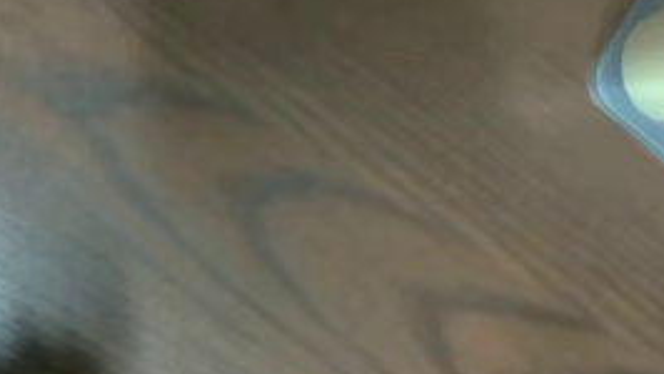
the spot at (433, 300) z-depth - 42 centimetres
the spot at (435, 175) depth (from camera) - 42 centimetres
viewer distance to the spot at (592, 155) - 45 centimetres
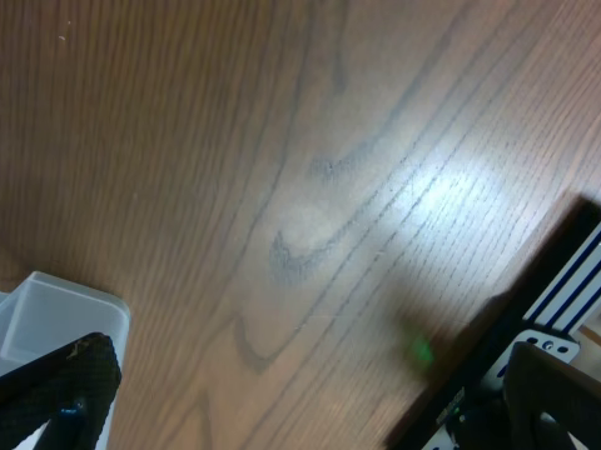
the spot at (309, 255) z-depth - 29 centimetres
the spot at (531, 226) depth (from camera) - 30 centimetres
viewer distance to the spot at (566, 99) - 26 centimetres
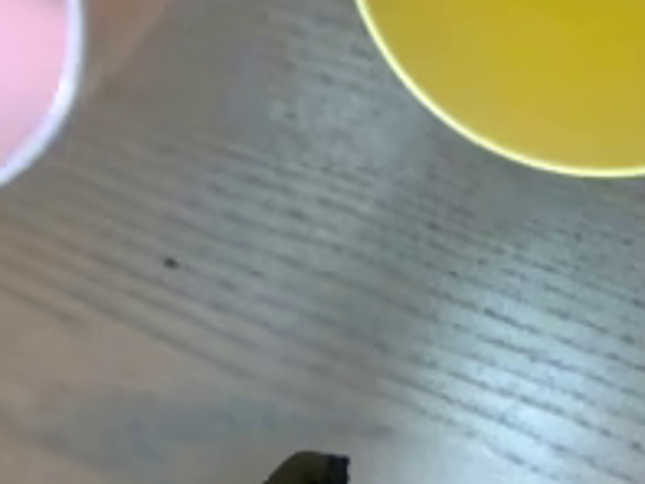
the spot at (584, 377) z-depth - 28 centimetres
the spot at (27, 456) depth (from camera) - 33 centimetres
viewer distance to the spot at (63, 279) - 30 centimetres
